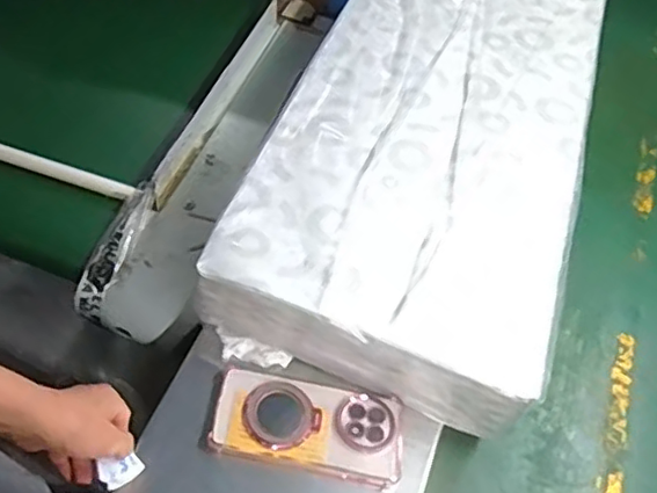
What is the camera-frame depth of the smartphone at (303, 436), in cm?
57.6
